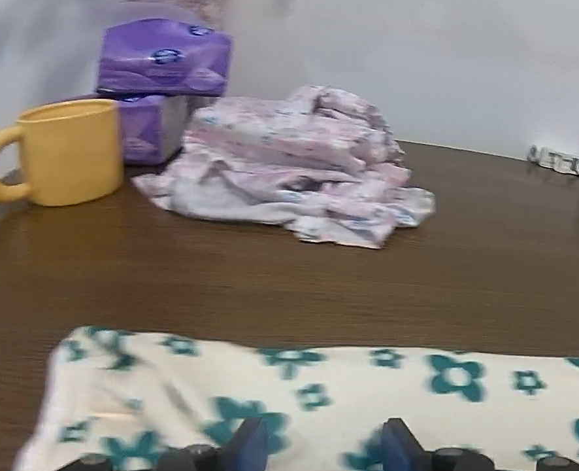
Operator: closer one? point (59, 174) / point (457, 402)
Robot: point (457, 402)
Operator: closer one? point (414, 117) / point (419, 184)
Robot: point (419, 184)
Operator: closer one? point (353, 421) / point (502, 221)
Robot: point (353, 421)
